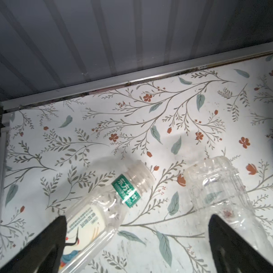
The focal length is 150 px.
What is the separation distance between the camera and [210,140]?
9.84 inches

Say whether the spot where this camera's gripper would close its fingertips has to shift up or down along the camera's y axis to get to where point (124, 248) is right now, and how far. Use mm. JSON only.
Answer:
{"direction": "down", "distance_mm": 92}

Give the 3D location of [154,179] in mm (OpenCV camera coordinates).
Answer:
(28, 62, 235)

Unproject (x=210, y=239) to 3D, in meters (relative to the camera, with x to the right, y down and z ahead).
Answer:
(0.044, 0.058, 0.092)

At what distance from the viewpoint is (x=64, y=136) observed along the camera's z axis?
10.49 inches

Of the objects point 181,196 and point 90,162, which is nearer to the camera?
point 181,196

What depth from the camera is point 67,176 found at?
0.803 feet

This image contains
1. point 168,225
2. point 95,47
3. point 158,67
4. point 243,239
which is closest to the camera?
point 243,239

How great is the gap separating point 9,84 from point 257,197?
460 mm

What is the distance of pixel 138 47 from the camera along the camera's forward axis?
0.282 m

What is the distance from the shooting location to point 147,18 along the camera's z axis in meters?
0.239

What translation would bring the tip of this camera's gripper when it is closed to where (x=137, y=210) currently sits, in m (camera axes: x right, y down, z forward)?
(0.002, 0.050, 0.129)

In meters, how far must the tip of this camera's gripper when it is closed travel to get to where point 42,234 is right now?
0.050

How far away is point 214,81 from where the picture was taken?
0.931ft

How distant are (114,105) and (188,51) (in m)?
0.187

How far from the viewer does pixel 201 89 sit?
0.280 m

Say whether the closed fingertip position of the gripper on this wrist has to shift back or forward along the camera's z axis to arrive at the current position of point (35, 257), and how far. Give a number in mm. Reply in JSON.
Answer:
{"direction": "back", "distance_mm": 27}

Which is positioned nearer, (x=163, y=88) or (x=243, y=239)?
(x=243, y=239)

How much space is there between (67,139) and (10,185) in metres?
0.109

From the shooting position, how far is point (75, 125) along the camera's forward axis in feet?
0.893

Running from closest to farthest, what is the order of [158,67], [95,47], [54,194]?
[54,194] < [95,47] < [158,67]

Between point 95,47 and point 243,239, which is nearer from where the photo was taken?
point 243,239

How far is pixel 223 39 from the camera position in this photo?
0.302 metres

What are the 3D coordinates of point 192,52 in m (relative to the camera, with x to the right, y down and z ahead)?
(0.116, -0.163, 0.318)

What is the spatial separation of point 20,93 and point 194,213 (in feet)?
1.286

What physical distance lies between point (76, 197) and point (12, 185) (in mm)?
110

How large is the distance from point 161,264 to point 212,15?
1.191ft
